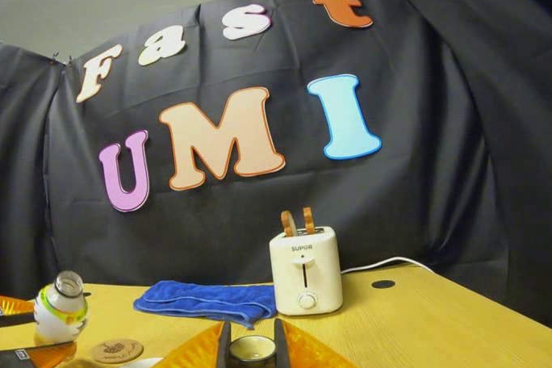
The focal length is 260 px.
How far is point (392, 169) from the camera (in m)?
0.61
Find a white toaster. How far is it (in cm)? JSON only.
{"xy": [305, 269], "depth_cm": 42.8}
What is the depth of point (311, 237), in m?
0.44
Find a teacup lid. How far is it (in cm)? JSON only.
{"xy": [253, 350], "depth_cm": 12.1}
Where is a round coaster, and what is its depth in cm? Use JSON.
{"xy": [117, 351], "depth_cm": 31.7}
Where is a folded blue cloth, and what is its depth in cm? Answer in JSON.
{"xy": [207, 300], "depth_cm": 51.1}
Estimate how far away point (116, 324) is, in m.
0.45
